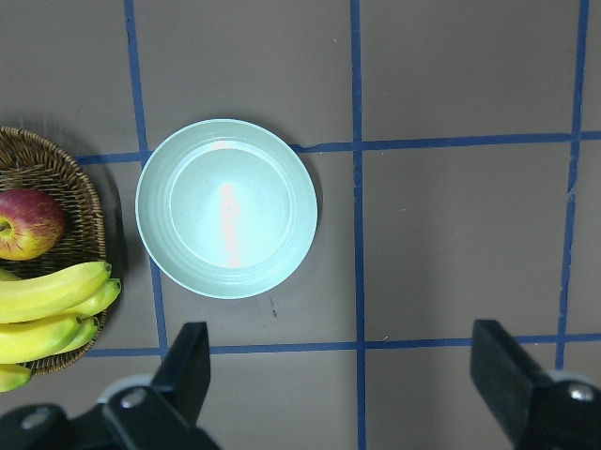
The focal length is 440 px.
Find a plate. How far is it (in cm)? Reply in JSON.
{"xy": [226, 203], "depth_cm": 49.3}
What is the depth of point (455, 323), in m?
0.523
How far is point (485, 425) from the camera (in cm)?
54.6
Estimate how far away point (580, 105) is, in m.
0.476
